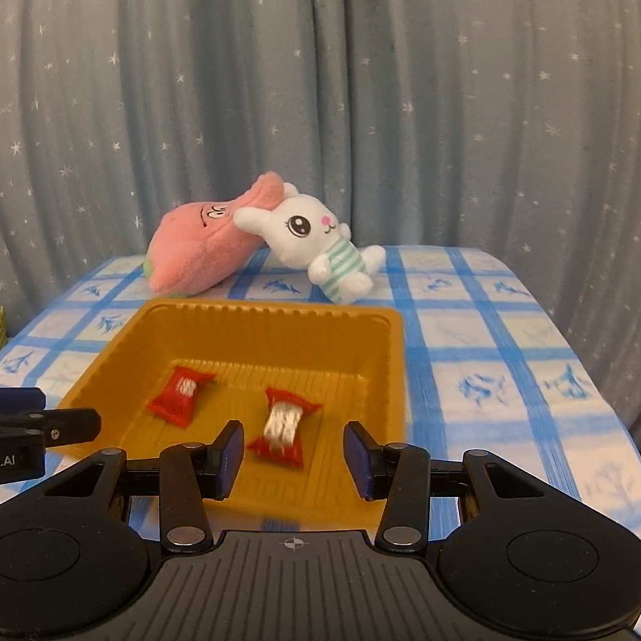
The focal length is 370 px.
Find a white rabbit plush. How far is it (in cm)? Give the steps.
Position in the image: (319, 242)
Opposite edges: (271, 210), (373, 286)
Apparent size = sqrt((373 - 271)^2 + (286 - 210)^2) = 127 px
Real size: about 15.7 cm
Distance = focal length * real size / apparent size = 370 * 15.7 / 127 = 45.7 cm
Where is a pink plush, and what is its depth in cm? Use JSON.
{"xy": [201, 247], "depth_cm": 47.4}
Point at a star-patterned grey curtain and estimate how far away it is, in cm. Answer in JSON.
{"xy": [443, 124], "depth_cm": 56.6}
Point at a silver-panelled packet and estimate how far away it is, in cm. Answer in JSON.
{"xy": [282, 428], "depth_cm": 28.2}
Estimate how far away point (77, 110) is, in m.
0.579
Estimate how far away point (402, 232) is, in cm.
65.1
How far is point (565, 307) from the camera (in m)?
0.737
